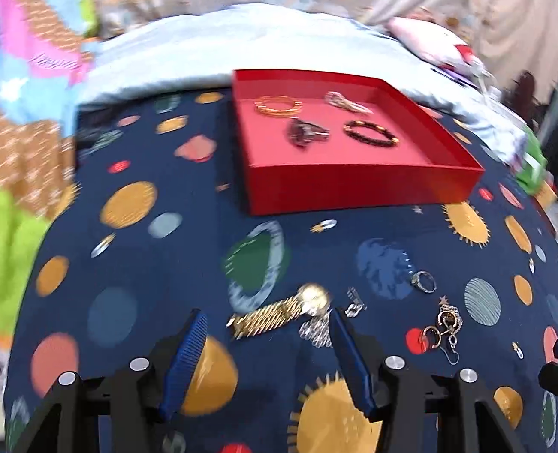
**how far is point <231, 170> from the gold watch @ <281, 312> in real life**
144 mm

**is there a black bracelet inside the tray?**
yes, there is

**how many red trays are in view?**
There is one red tray.

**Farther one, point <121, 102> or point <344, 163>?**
Point <121, 102>

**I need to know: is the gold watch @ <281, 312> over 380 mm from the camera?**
No

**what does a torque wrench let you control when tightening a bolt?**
how much torque is applied

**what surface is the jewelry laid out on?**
dark blue patterned fabric

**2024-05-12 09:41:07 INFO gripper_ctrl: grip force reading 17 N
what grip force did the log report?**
17 N

